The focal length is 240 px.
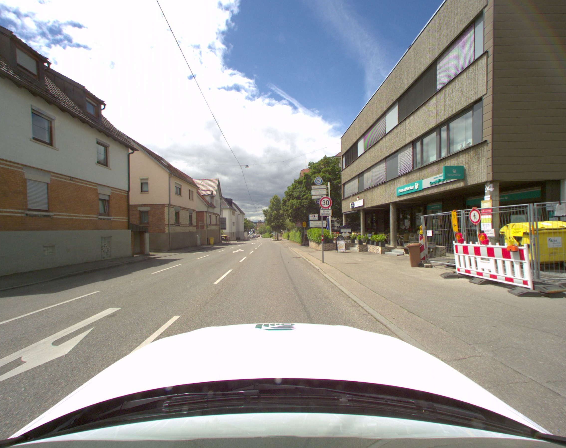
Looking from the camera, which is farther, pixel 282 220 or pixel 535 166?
pixel 282 220

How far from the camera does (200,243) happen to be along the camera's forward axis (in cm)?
3262

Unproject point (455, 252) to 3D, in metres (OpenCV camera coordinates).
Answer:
(5.40, 0.89, 7.82)

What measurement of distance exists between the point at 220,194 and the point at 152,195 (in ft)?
74.4

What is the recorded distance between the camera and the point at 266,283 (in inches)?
295

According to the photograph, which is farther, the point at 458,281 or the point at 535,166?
the point at 535,166

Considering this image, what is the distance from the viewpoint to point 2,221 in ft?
27.9

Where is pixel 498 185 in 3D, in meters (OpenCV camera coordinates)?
(7.40, -1.30, 8.74)

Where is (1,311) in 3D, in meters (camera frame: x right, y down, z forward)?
(-6.01, 1.83, 4.79)

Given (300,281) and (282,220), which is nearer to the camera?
(300,281)

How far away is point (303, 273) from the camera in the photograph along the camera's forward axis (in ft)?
30.7

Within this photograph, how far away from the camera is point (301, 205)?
91.5 feet

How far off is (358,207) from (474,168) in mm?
12255

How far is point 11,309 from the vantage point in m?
4.89

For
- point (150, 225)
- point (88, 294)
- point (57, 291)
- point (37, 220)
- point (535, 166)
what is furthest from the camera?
point (150, 225)

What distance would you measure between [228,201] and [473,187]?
58656mm

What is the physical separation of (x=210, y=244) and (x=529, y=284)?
117ft

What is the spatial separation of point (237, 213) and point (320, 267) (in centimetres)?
6701

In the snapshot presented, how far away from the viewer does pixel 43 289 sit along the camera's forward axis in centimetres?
699

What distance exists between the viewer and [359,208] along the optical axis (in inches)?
832

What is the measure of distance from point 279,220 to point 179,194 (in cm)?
3353

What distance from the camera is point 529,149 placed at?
8.74 m

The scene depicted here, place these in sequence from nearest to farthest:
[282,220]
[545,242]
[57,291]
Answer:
[57,291], [545,242], [282,220]
